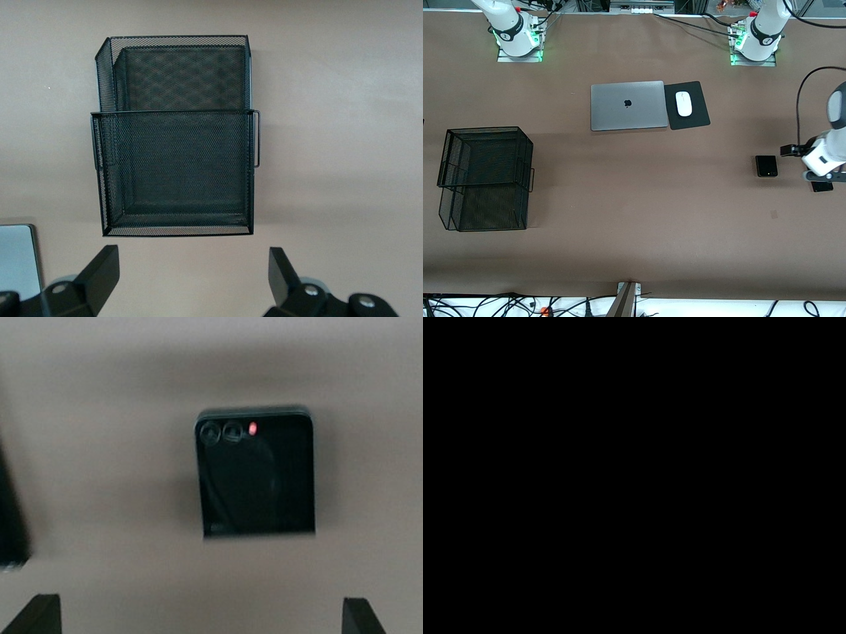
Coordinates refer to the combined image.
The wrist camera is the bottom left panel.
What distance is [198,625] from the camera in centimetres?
35.6

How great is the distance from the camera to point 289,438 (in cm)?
27.9

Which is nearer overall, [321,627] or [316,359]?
[316,359]

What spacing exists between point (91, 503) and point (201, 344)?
12.9cm

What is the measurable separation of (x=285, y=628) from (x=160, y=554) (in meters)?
0.106

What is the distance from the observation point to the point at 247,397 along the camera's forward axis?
288 millimetres

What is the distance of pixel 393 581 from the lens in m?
0.333

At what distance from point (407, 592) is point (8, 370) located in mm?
301

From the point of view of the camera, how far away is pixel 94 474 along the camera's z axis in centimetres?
31.4

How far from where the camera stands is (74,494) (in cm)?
32.1

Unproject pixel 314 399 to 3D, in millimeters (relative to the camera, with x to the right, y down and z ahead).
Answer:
(62, -47, 286)

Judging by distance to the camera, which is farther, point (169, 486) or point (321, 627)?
point (321, 627)

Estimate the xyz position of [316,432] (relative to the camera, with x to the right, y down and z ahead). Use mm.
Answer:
(65, -27, 294)

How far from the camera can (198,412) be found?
293mm

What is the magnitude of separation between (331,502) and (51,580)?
7.93 inches

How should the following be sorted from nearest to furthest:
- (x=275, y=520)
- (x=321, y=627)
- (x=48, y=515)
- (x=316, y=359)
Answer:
(x=316, y=359) → (x=275, y=520) → (x=48, y=515) → (x=321, y=627)

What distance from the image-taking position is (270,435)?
279mm
